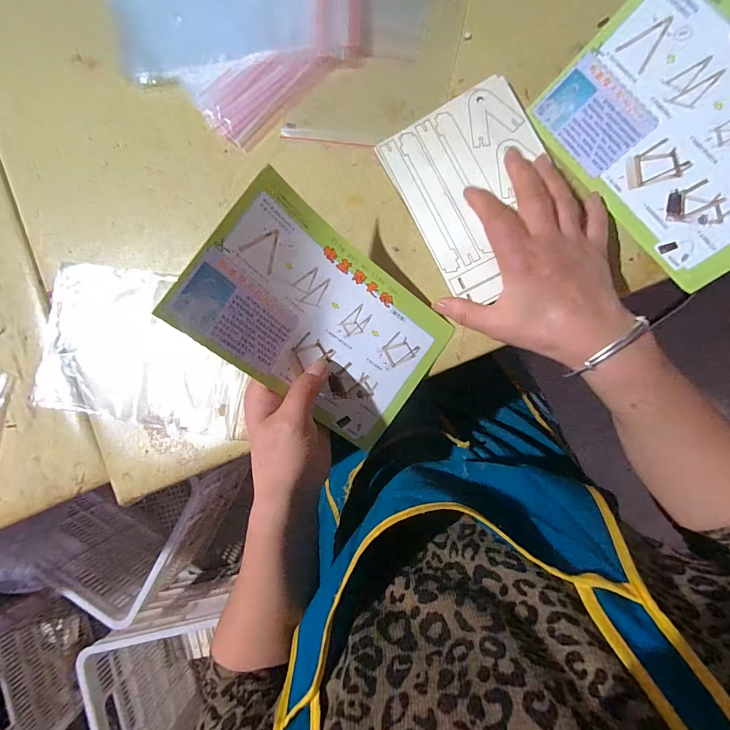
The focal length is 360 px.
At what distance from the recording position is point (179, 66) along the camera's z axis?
37.4 centimetres

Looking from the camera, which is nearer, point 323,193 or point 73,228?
point 323,193

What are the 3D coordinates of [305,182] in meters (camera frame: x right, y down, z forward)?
(-0.058, -0.178, 0.348)

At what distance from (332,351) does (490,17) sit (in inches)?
13.80

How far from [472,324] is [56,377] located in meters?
0.437

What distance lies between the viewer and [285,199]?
280 millimetres

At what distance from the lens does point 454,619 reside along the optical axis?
217mm

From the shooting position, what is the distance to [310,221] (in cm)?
29.2

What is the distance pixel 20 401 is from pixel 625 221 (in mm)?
641

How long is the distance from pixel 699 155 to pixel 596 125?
81mm

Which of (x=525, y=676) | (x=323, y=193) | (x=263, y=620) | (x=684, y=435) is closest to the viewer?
(x=525, y=676)

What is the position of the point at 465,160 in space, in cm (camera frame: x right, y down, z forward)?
(9.1, -18.7, 32.8)

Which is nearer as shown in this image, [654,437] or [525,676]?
[525,676]

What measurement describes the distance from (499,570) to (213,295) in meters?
0.264

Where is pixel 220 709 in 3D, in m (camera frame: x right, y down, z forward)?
(-0.110, 0.263, 0.277)

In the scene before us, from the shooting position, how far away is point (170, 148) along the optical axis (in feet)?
1.237

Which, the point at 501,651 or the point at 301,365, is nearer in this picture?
the point at 501,651

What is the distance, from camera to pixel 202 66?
370 millimetres

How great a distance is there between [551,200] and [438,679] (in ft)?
1.101

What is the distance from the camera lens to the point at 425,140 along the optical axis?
13.10 inches

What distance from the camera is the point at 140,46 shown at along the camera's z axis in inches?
15.08

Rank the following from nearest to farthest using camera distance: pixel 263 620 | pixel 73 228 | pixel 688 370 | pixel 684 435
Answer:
pixel 684 435 → pixel 263 620 → pixel 73 228 → pixel 688 370

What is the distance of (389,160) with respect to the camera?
335 millimetres
